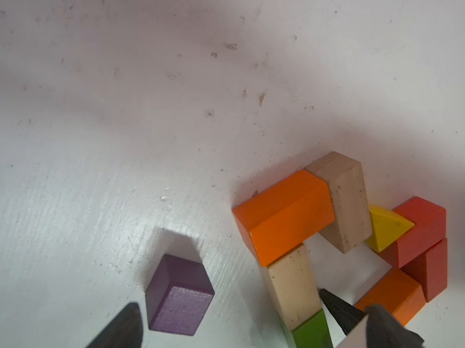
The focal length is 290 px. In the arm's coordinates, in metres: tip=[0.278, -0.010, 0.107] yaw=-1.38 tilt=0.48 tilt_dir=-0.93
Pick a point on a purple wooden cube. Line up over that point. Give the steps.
Purple wooden cube: pixel (181, 291)
Spot straight below the gripper: (184, 204)
Gap right in the picture ≈ -0.010 m
Gap up in the picture ≈ -0.036 m
Picture right, in the arm's axes = (cos(yaw), sin(yaw)) = (cos(-1.38), sin(-1.38)) = (0.190, -0.982)
Picture up, in the arm's axes = (-sin(yaw), cos(yaw)) = (0.982, 0.190)
Move = gap right · picture right + gap up · picture up = -0.010 · (0.190, -0.982) + (-0.036) · (0.982, 0.190) = (-0.037, 0.003) m
Goal = tip + move = (0.278, -0.010) + (-0.037, 0.003) = (0.241, -0.007) m
Distance to move = √((-0.037)² + 0.003²) = 0.037 m
Lined up before moving (within 0.02 m)? 0.037 ≥ 0.02, so no
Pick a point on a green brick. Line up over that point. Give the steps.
Green brick: pixel (310, 339)
Spot straight below the gripper: (184, 204)
Gap right in the picture ≈ 0.083 m
Gap up in the picture ≈ -0.108 m
Picture right, in the arm's axes = (cos(yaw), sin(yaw)) = (cos(-1.38), sin(-1.38)) = (0.190, -0.982)
Picture up, in the arm's axes = (-sin(yaw), cos(yaw)) = (0.982, 0.190)
Move = gap right · picture right + gap up · picture up = 0.083 · (0.190, -0.982) + (-0.108) · (0.982, 0.190) = (-0.090, -0.102) m
Goal = tip + move = (0.278, -0.010) + (-0.090, -0.102) = (0.188, -0.112) m
Distance to move = √((-0.090)² + (-0.102)²) = 0.136 m
Lined up before moving (within 0.02 m)? 0.136 ≥ 0.02, so no
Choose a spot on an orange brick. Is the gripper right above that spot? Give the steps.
Orange brick: pixel (290, 210)
Spot straight below the gripper: (184, 204)
Gap right in the picture ≈ 0.059 m
Gap up in the picture ≈ -0.002 m
Picture right, in the arm's axes = (cos(yaw), sin(yaw)) = (cos(-1.38), sin(-1.38)) = (0.190, -0.982)
Picture up, in the arm's axes = (-sin(yaw), cos(yaw)) = (0.982, 0.190)
Move = gap right · picture right + gap up · picture up = 0.059 · (0.190, -0.982) + (-0.002) · (0.982, 0.190) = (0.009, -0.058) m
Goal = tip + move = (0.278, -0.010) + (0.009, -0.058) = (0.287, -0.068) m
Distance to move = √(0.009² + (-0.058)²) = 0.059 m
Lined up (within 0.02 m)? 0.059 ≥ 0.02, so no
